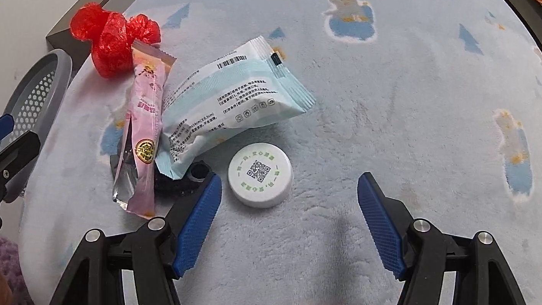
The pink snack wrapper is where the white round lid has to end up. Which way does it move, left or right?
Left
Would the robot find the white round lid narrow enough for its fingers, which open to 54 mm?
Yes
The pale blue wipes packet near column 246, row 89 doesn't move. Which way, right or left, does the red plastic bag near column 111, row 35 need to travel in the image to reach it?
Right
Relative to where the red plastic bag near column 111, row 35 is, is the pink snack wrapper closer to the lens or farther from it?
Closer
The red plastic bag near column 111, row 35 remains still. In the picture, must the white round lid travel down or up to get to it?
Up
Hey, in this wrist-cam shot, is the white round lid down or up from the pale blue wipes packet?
Down
